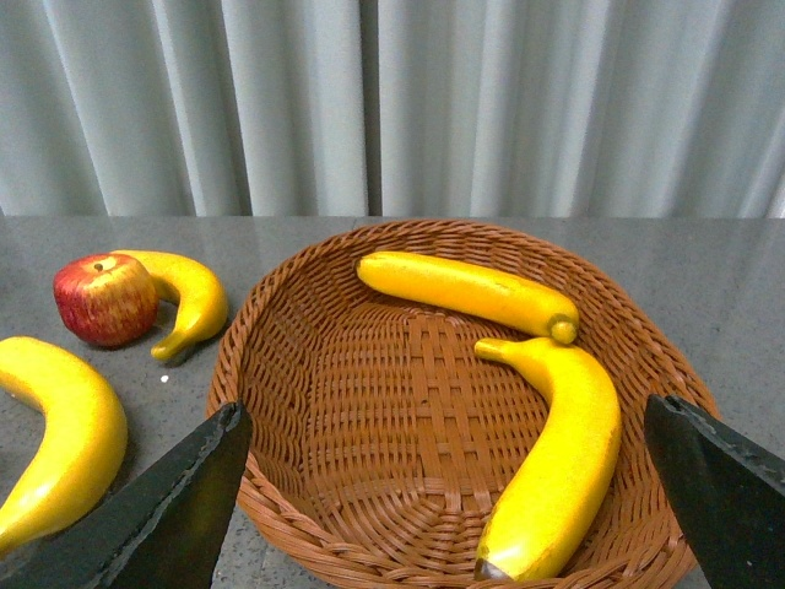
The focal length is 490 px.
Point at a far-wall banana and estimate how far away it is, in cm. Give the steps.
Position in the image: (465, 292)
Endpoints: (362, 258), (577, 321)
Size in pixels = sqrt((577 - 362)^2 + (321 - 258)^2) = 224 px
Real size: about 17.6 cm
Depth = focal length * real size / size in pixels = 490 * 17.6 / 224 = 38.5 cm
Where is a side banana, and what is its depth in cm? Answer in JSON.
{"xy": [559, 459], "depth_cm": 23.5}
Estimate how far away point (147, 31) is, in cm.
57.1
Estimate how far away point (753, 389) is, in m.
0.348
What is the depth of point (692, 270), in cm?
51.0
